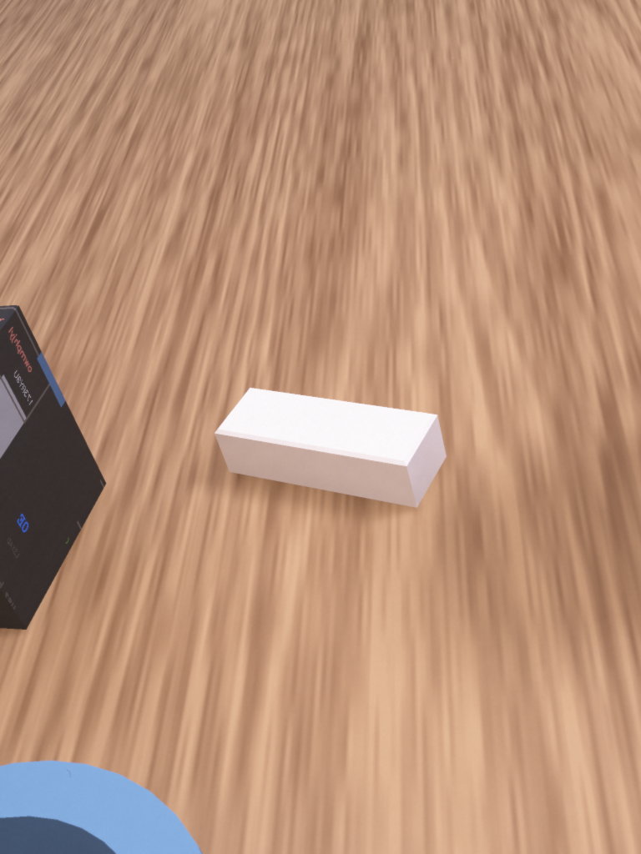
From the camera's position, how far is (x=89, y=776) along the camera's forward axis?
0.232 meters

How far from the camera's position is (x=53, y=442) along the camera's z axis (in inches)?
13.90

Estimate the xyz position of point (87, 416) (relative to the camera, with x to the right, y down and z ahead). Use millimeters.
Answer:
(-90, -4, 419)

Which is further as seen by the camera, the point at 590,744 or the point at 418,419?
the point at 418,419

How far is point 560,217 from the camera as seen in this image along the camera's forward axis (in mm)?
449

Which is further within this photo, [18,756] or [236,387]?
[236,387]

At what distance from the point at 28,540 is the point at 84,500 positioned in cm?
3.4

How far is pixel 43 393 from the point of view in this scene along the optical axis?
0.348 metres

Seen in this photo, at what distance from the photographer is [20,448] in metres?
0.336

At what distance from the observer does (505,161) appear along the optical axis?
19.54 inches

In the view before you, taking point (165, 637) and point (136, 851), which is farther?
point (165, 637)

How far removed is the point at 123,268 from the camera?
19.82 inches

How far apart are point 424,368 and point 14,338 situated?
0.473ft

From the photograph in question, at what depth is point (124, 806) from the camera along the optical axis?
224 millimetres

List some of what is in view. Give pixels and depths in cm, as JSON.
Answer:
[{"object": "block", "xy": [333, 445], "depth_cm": 34.0}]

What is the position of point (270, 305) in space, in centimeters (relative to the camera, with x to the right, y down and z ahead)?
(-2.1, -5.0, 44.9)

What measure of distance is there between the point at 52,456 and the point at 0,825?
0.472ft

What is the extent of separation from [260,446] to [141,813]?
0.152 m
